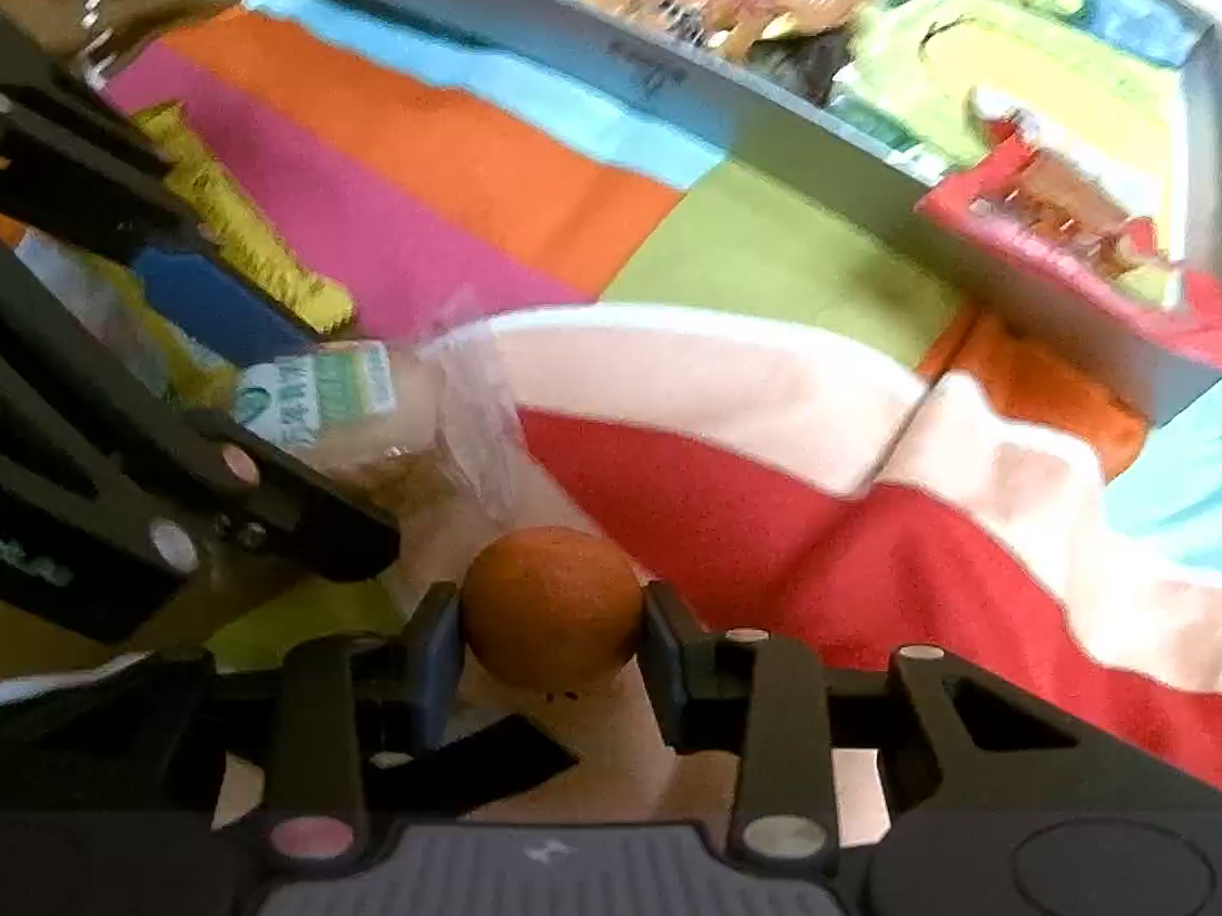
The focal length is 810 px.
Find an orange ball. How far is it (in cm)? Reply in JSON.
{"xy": [552, 604], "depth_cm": 13.4}
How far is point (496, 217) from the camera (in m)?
0.222
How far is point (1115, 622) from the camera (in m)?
0.169
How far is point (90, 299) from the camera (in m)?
0.199
